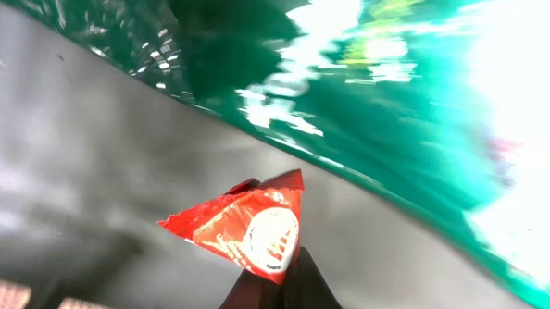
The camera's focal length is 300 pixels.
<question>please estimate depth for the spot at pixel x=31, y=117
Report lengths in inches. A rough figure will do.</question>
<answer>4 inches</answer>
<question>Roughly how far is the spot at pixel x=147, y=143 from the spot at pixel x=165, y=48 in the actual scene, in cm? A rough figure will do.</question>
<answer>4 centimeters</answer>
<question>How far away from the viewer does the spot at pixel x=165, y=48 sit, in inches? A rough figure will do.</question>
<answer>3 inches</answer>
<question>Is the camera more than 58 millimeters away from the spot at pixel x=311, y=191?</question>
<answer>yes</answer>
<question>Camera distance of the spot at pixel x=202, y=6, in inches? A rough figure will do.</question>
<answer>3 inches</answer>
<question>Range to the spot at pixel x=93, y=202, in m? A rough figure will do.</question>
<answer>0.11 meters</answer>
